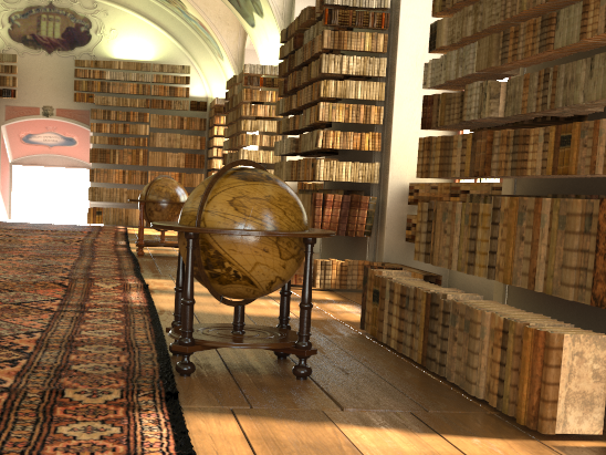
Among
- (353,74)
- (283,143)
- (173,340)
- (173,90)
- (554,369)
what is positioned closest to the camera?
(554,369)

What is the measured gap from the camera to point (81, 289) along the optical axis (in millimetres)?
10998

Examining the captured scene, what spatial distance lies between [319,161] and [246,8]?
11020mm

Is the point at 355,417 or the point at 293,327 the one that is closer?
the point at 355,417

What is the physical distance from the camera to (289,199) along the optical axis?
6567 millimetres

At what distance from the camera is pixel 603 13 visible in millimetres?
5592

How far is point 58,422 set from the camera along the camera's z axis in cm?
479

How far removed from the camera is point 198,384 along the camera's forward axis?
6.10m

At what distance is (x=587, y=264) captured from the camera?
5.59 metres

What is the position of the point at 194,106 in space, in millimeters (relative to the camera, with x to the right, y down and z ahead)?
(-3250, -3569, 29387)

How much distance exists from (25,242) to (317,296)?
28.4 ft

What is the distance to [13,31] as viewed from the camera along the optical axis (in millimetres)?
29137

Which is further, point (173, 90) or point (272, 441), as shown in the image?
point (173, 90)

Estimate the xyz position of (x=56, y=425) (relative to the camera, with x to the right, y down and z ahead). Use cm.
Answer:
(-122, 98, 474)

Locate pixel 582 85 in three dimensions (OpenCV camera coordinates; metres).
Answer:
(1.62, -0.81, 5.91)

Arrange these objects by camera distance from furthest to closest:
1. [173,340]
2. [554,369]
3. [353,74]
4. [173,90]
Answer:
[173,90] → [353,74] → [173,340] → [554,369]

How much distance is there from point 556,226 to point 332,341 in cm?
279

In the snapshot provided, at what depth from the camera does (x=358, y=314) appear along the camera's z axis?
10287mm

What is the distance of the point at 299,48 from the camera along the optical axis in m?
15.0

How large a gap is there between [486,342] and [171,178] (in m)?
12.3

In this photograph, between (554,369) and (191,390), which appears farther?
(191,390)

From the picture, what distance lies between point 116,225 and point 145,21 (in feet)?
20.5

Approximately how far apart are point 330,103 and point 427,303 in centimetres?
617
